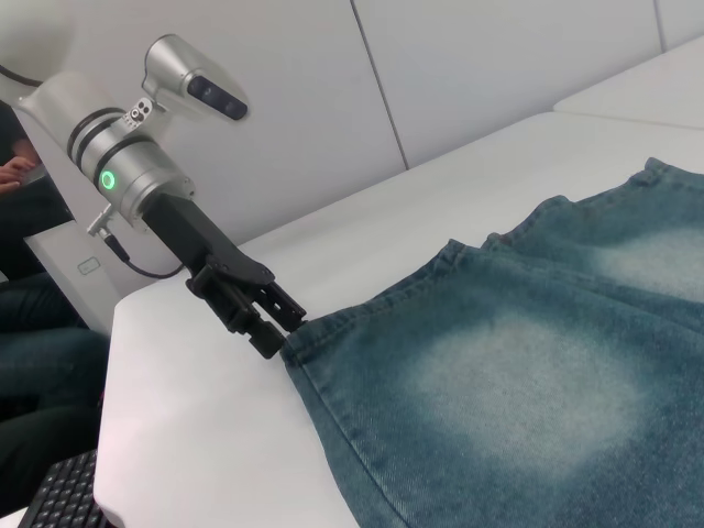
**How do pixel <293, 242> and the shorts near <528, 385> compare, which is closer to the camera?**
Of pixel <293, 242> and the shorts near <528, 385>, the shallower in depth is the shorts near <528, 385>.

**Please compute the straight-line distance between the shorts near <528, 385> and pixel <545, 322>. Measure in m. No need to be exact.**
Measured in 3D, the distance from the shorts near <528, 385> to pixel <545, 322> is 0.06 meters.

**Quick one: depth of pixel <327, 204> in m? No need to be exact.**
Along the camera's viewing axis, pixel <327, 204> is 0.86 meters out.

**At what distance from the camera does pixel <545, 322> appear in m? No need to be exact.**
The distance between the lens and pixel <545, 322> is 0.43 meters.

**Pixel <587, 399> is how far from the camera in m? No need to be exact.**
Relative to the camera, pixel <587, 399> sits at a depth of 0.35 meters.

